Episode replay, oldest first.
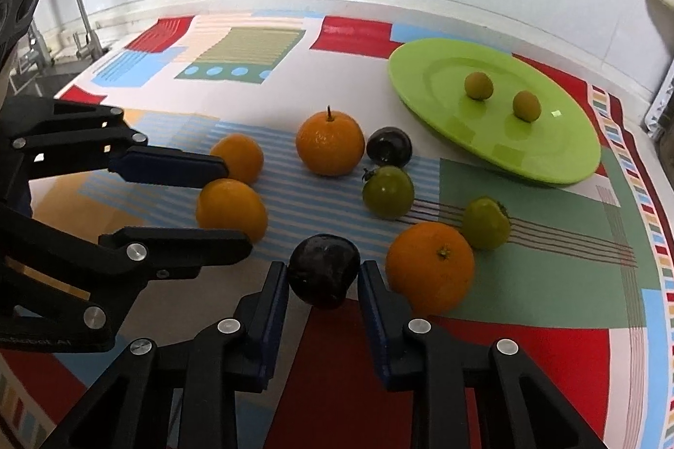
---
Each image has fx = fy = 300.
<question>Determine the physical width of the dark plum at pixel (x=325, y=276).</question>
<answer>Approximately 2.5 centimetres.</answer>
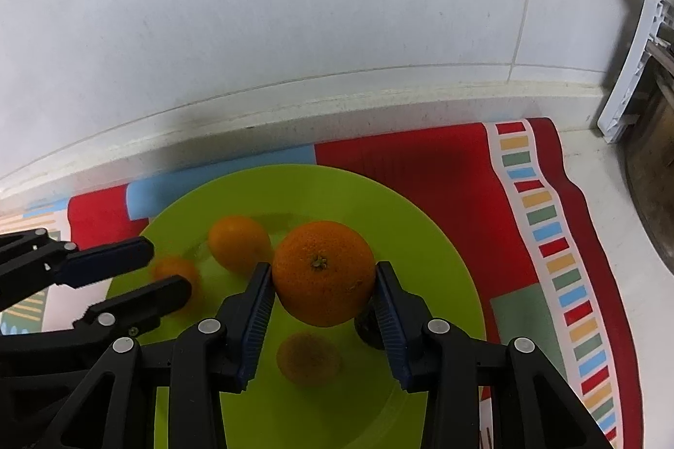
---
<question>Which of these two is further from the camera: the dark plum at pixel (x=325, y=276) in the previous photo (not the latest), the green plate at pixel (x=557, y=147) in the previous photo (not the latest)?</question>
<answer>The green plate.</answer>
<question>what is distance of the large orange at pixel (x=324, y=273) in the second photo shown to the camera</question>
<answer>Approximately 9.9 centimetres.</answer>
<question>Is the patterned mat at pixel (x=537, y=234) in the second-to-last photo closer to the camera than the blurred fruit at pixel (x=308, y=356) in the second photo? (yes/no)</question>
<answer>No.</answer>
